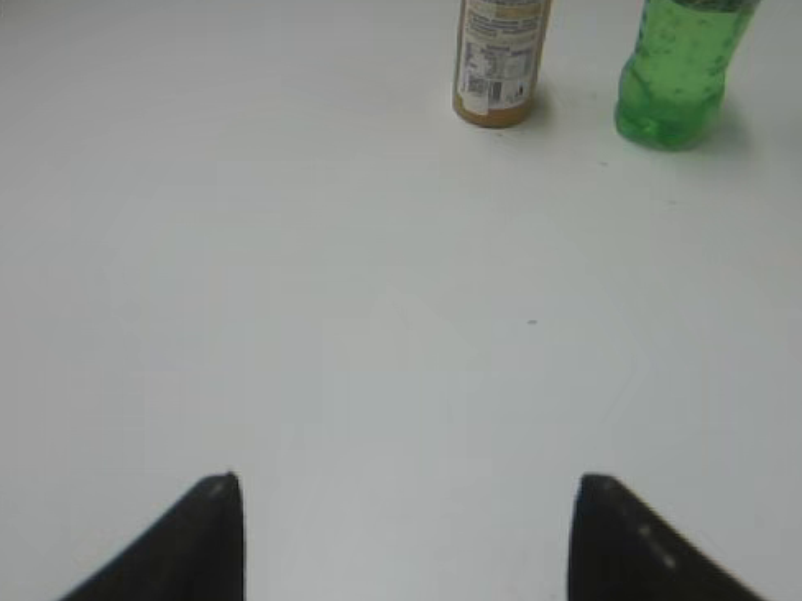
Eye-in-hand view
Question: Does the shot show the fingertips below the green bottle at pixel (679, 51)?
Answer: Yes.

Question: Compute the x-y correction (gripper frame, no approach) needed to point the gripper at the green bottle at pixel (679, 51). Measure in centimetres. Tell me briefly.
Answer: Move 15.6 centimeters to the right and 5.5 centimeters up.

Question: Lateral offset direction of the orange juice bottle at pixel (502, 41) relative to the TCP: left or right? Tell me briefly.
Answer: That's right.

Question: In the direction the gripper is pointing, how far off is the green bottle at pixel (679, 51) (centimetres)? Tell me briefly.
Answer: I'd say 37.5 centimeters.

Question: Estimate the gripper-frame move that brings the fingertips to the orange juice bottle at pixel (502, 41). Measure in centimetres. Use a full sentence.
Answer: It's 5.9 centimeters to the right, 6.0 centimeters up and 39.3 centimeters forward.

